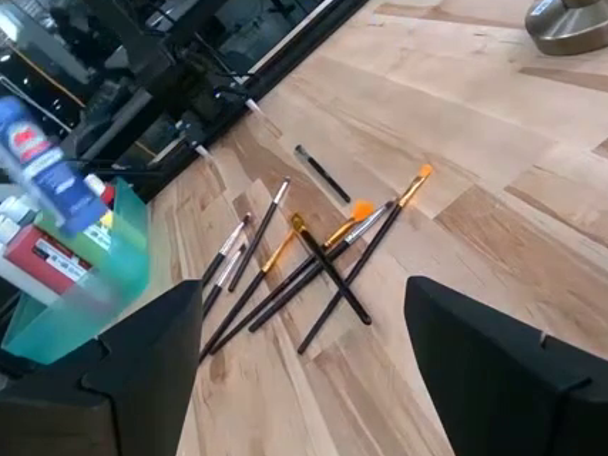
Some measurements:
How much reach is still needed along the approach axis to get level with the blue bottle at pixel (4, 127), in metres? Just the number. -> 0.323
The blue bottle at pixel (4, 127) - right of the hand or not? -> no
